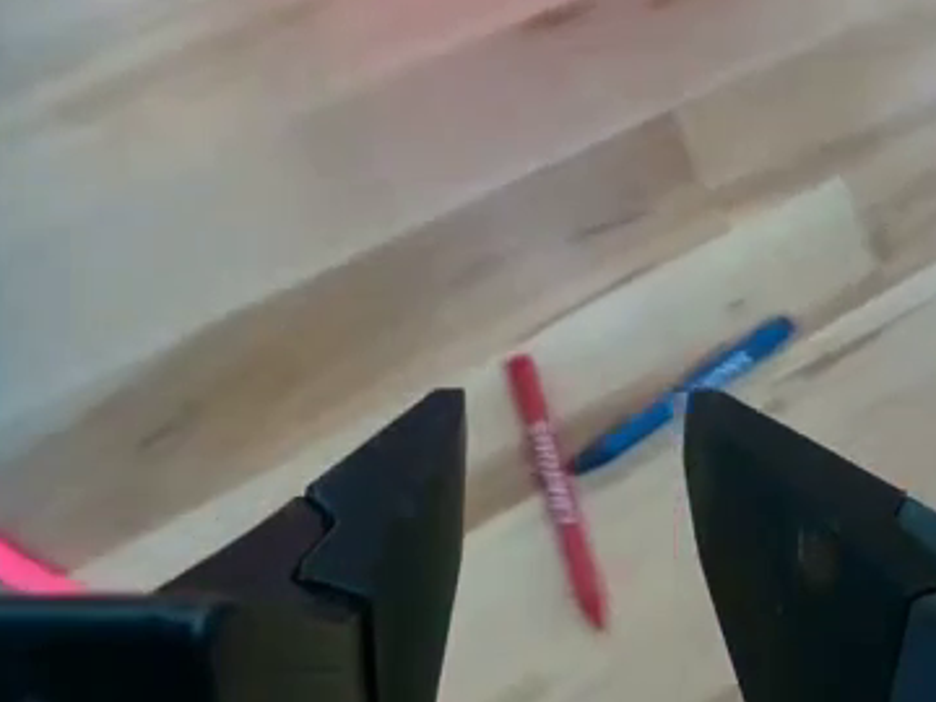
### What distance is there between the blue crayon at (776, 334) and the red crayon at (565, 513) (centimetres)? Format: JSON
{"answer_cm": 9.1}

